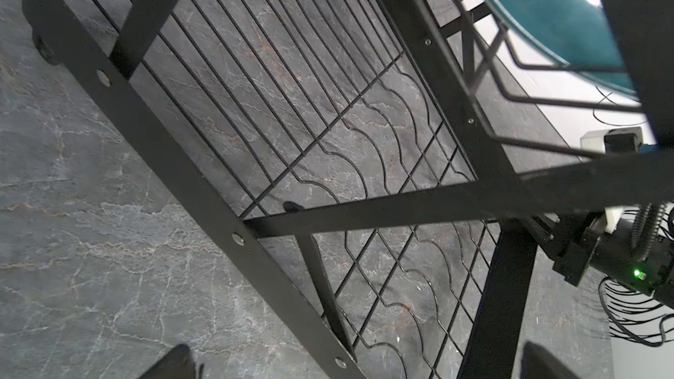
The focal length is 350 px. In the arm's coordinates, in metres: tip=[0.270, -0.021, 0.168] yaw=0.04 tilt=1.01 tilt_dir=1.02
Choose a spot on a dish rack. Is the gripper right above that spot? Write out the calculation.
Dish rack: pixel (230, 9)
Spot straight below the gripper: (176, 318)
Offset right in the image ≈ 0.007 m
Offset up in the image ≈ 0.209 m
Image right, in the arm's axes = (cos(yaw), sin(yaw)) = (cos(0.04), sin(0.04)) = (0.999, 0.040)
Image up, in the arm's axes = (-sin(yaw), cos(yaw)) = (-0.040, 0.999)
Move = offset right × image right + offset up × image up = 0.007 × (0.999, 0.040) + 0.209 × (-0.040, 0.999) = (-0.001, 0.209) m
Goal = tip + move = (0.270, -0.021) + (-0.001, 0.209) = (0.269, 0.188) m
Length of the move = √((-0.001)² + 0.209²) = 0.209 m
Lined up (within 0.02 m)? 0.209 ≥ 0.02, so no
